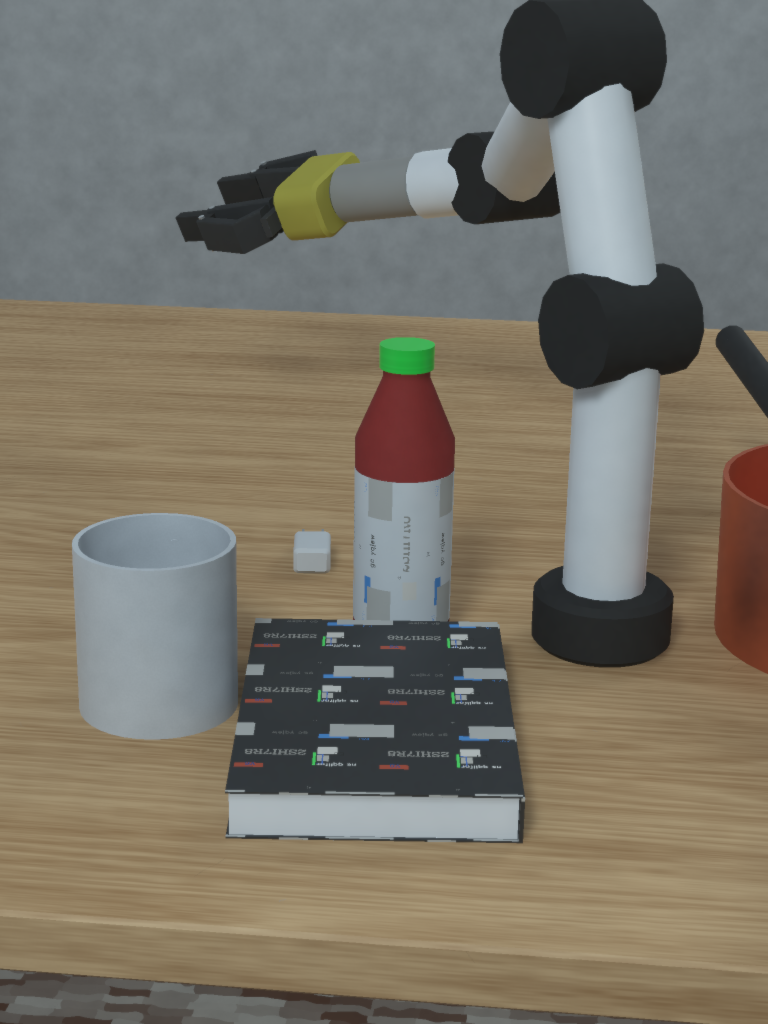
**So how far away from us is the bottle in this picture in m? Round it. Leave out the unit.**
0.95

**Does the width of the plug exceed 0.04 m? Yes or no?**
No

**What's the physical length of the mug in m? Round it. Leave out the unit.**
0.12

